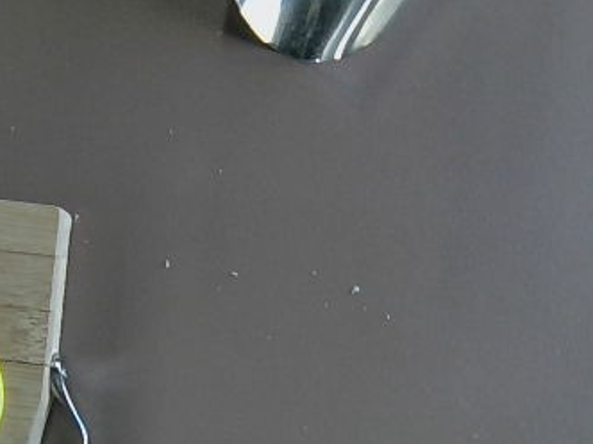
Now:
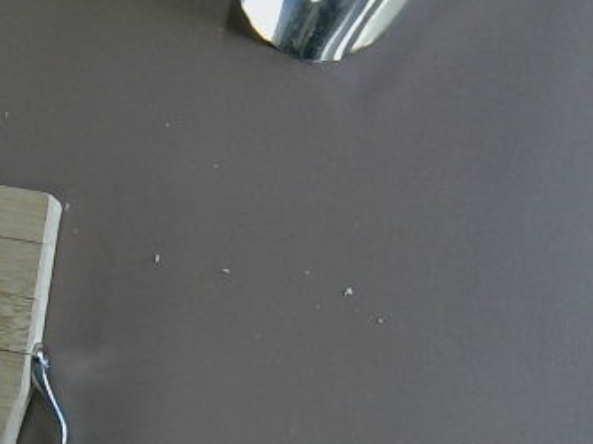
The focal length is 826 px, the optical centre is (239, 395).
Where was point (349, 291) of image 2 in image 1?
[356, 289]
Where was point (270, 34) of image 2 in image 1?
[269, 36]
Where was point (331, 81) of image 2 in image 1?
[331, 81]
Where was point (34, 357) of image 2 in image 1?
[53, 367]
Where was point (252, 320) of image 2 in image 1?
[263, 321]
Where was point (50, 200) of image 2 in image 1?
[61, 213]
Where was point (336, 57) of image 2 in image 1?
[336, 57]
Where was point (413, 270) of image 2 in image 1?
[419, 265]
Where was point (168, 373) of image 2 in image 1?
[183, 377]
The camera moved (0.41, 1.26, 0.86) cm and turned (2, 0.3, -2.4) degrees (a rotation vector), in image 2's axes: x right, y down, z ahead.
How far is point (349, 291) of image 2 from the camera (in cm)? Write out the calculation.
In image 1: (356, 289)
Lens distortion: small
Without the rotation = (356, 289) rotated by (-2, -0.3, 2.4) degrees = (355, 323)
Shift in y = 323 − 291 = 32 px
Pixels from centre = 323 − 395 = -72 px
Depth = (focal length × move down − pixels from centre × move ahead) ÷ shift = (826 × 1.26 − (-72) × 0.86) ÷ 32 = (1040.76 − (-61.92)) ÷ 32 = 1102.68 ÷ 32 = 34.5 cm
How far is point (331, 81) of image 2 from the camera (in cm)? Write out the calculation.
In image 1: (331, 81)
Lens distortion: small
Without the rotation = (331, 81) rotated by (-2, -0.3, 2.4) degrees = (338, 118)
Shift in y = 118 − 81 = 37 px
Pixels from centre = 118 − 395 = -277 px
Depth = (focal length × move down − pixels from centre × move ahead) ÷ shift = (826 × 1.26 − (-277) × 0.86) ÷ 37 = (1040.76 − (-238.22)) ÷ 37 = 1278.98 ÷ 37 = 34.6 cm
